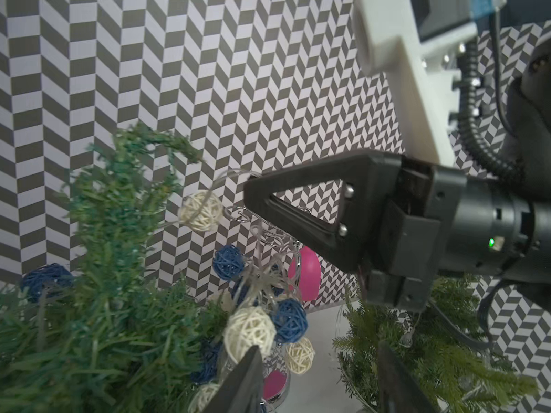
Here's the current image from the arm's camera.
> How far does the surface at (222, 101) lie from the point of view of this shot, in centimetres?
44.7 cm
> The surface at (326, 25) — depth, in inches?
19.2 in
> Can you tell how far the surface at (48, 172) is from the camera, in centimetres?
36.8 cm
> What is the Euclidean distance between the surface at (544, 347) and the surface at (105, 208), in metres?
0.894 m
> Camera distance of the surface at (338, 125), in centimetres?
59.3 cm
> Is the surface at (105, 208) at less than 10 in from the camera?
yep
